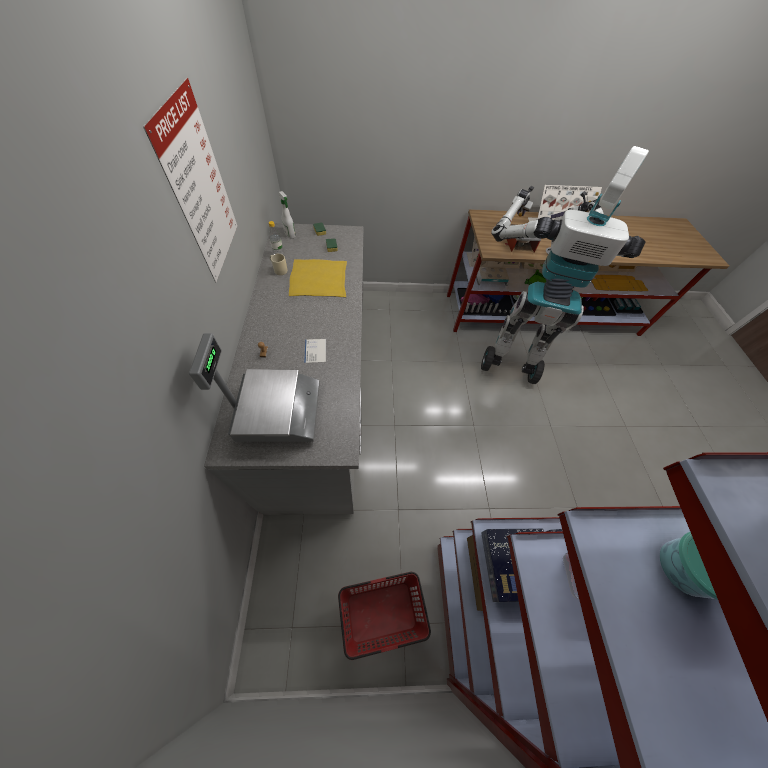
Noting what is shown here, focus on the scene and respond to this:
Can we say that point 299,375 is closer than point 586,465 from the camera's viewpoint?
Yes

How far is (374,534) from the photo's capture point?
2065 millimetres

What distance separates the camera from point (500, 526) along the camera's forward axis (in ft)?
4.528

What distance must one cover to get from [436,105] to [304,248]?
120.1cm

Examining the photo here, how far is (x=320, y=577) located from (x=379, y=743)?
930 mm

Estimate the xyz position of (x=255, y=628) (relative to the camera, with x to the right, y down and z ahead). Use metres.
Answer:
(-0.690, 1.313, 1.781)

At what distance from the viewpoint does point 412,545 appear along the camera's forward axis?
2043 millimetres

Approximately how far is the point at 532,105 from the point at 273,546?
314.9 centimetres

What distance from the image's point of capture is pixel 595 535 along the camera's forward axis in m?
0.725

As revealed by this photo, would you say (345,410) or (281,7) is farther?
(281,7)

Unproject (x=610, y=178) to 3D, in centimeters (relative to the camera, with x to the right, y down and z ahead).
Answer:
(166.8, -151.4, 244.3)

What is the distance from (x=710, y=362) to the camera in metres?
2.996

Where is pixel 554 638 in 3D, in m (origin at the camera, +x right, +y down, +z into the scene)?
(0.457, 0.683, 0.890)

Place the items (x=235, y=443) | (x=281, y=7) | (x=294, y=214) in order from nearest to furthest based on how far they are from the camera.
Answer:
(x=235, y=443) < (x=281, y=7) < (x=294, y=214)

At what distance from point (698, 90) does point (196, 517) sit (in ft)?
11.768

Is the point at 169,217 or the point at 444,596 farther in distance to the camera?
the point at 444,596

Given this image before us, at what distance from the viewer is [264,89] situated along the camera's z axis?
197.5 cm

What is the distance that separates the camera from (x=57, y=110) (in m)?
0.689

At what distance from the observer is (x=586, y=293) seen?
2674 mm

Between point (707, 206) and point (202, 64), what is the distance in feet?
11.643

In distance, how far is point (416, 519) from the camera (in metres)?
2.127

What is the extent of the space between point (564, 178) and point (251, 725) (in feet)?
11.626

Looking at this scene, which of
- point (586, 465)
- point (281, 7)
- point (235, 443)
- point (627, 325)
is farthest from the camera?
point (627, 325)
